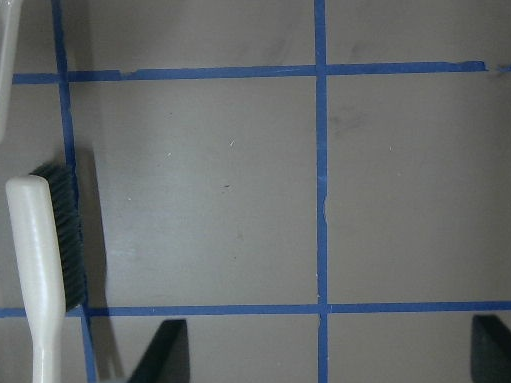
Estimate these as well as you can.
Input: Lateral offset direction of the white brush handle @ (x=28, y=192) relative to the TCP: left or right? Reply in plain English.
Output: The white brush handle @ (x=28, y=192) lies to the gripper's left.
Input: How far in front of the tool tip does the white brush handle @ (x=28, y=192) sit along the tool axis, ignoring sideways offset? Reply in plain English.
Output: The approach-axis offset between the TCP and the white brush handle @ (x=28, y=192) is 23.6 cm.
